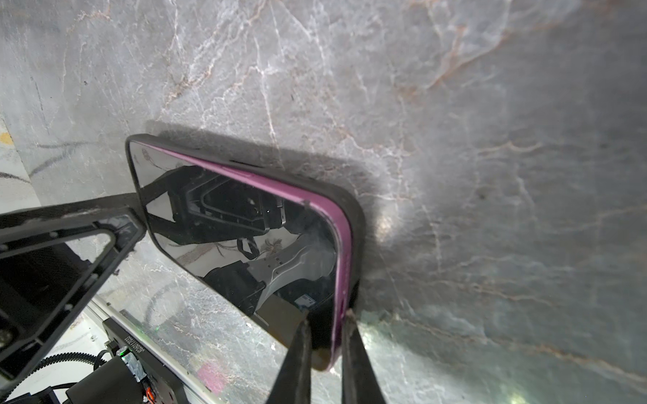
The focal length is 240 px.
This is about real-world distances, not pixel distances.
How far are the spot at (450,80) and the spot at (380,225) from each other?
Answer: 4.5 centimeters
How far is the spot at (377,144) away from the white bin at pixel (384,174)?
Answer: Not visible
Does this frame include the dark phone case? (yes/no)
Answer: Yes
